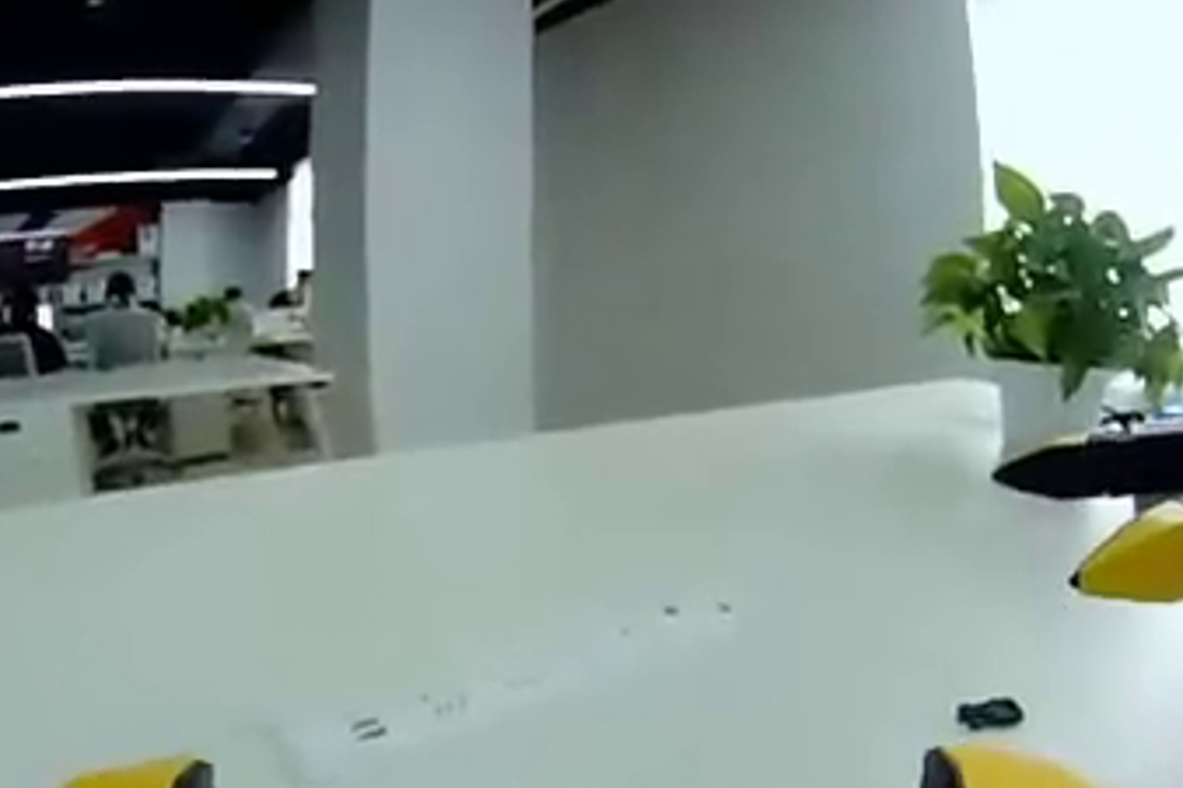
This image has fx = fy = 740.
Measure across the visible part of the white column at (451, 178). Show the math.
Actual size ~ 93.0 cm
Opposite edges: (316, 178), (530, 178)
Apparent size = 530 - 316 = 214 px
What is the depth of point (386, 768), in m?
0.262
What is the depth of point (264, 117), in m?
4.662
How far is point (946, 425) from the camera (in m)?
0.918
